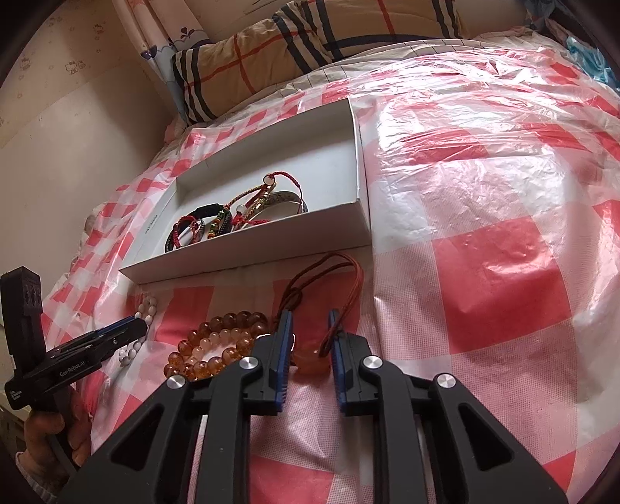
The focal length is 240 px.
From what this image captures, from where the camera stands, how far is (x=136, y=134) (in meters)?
0.811

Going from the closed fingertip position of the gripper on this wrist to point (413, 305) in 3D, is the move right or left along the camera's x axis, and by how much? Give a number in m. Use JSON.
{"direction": "right", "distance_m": 0.044}

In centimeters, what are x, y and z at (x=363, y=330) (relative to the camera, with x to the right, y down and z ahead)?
(2.5, 3.3, 10.8)

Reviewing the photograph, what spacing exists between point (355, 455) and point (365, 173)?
16.4cm

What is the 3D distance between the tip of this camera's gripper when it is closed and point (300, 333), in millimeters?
10

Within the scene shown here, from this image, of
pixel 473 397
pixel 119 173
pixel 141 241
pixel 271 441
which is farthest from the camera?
pixel 119 173

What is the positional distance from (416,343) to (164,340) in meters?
0.183

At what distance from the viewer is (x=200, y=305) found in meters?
0.172

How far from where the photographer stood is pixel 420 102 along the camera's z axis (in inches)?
7.66

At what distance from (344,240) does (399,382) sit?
0.290 ft

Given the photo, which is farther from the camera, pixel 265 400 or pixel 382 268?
pixel 382 268

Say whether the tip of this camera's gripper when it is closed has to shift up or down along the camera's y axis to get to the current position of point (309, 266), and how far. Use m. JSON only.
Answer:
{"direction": "up", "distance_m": 0.033}

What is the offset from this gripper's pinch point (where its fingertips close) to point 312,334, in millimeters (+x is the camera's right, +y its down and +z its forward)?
(-1, 2, -10)

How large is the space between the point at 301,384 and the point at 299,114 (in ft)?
0.869

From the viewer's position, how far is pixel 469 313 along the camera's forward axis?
0.080 meters

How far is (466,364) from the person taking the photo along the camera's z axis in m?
0.071

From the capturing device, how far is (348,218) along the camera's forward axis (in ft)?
0.407

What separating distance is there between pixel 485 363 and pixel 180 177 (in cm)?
41.5

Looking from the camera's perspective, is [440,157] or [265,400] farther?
[440,157]

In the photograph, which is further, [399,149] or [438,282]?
[399,149]

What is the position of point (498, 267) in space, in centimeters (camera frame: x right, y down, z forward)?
(7.9, 0.3, 7.8)

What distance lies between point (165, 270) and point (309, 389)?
18.1cm

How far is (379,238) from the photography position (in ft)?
0.415

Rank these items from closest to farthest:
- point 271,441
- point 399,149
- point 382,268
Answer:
point 271,441 → point 382,268 → point 399,149

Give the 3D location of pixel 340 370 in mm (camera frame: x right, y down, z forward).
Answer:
(10, 39, 77)

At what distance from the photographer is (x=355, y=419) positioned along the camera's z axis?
3.13 inches

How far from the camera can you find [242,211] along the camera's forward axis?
0.677ft
